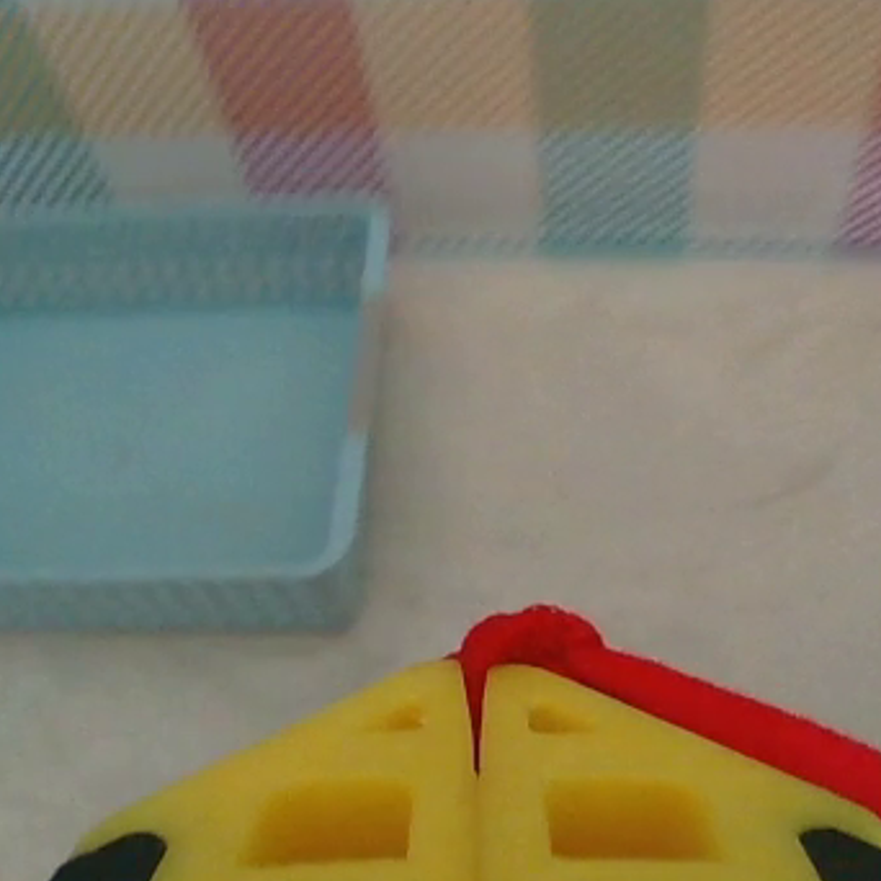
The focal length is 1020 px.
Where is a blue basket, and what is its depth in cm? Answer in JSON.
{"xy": [78, 598], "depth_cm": 43.3}
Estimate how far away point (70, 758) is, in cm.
44.6
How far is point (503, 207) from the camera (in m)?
0.599
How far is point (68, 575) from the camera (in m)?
0.408
